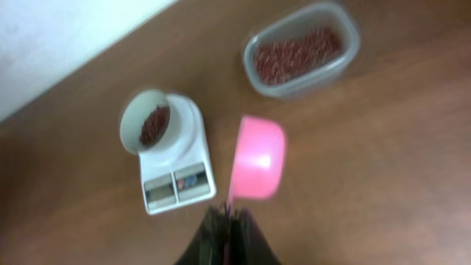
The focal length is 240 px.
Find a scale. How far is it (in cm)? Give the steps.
Position in the image: (177, 179)
Opposite edges: (150, 89), (183, 206)
Apparent span = sqrt((183 - 150)^2 + (206 - 89)^2) = 122 px
True span ≈ 21.9 cm
Distance = focal length * true span / apparent span = 240 * 21.9 / 122 = 43.1 cm
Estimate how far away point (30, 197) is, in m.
0.656
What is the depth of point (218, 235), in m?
0.070
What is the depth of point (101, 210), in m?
0.524
